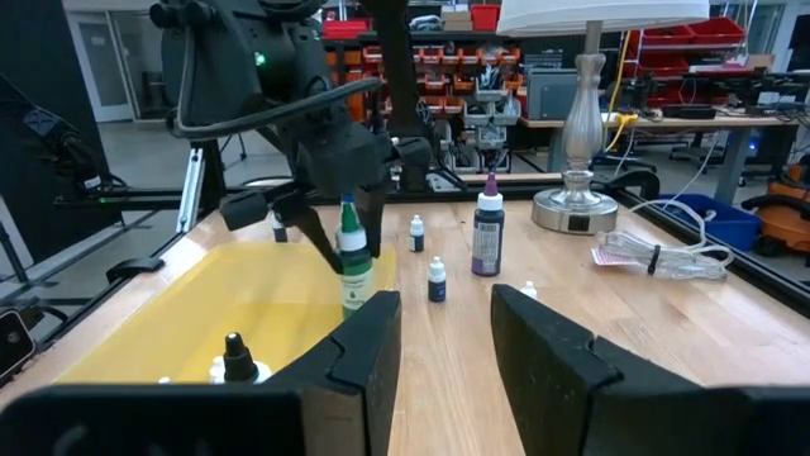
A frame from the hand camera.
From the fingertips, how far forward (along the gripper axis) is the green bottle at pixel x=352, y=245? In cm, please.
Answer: 23.6 cm.
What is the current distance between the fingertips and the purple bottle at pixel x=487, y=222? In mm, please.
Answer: Distance is 359 mm.
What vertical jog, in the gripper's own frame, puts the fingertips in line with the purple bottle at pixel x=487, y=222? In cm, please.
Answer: Shift 9.8 cm down.
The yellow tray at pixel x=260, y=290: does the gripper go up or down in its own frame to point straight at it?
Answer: Move the gripper down.
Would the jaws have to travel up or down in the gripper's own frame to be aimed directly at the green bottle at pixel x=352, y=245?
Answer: It's down in the gripper's frame.
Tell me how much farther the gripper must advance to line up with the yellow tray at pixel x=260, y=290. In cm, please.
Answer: Around 28.8 cm forward.
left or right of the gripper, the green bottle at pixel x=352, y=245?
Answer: Left, no doubt.
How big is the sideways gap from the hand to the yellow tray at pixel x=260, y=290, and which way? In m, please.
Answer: Roughly 0.168 m to the left.
